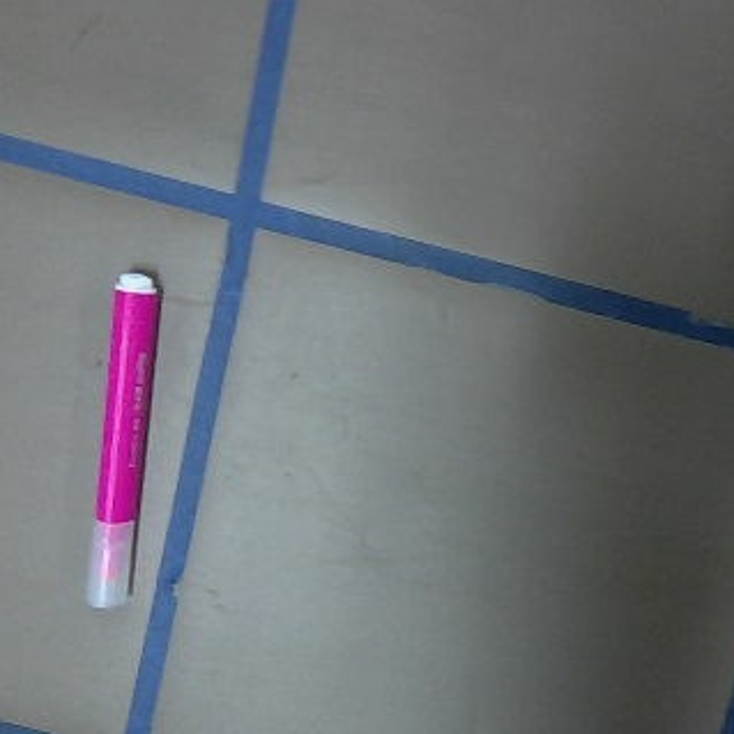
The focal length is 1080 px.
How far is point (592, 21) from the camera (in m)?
0.383
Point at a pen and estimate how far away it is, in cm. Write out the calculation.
Position in the image: (134, 297)
Endpoints: (108, 605), (139, 275)
Span in the image = sqrt((139 - 108)^2 + (605 - 275)^2) = 331 px
Real span ≈ 13.1 cm
Distance = focal length * real span / span in the image = 1080 * 13.1 / 331 = 42.7 cm
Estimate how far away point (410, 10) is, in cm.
38.3
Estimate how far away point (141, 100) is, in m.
0.391
